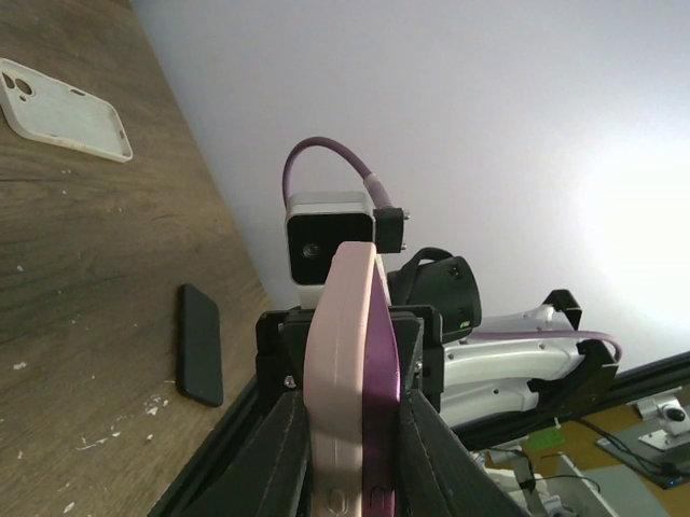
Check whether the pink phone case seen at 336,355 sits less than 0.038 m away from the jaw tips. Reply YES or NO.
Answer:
YES
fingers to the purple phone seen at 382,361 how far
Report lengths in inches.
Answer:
Around 0.7 in to the purple phone seen at 382,361.
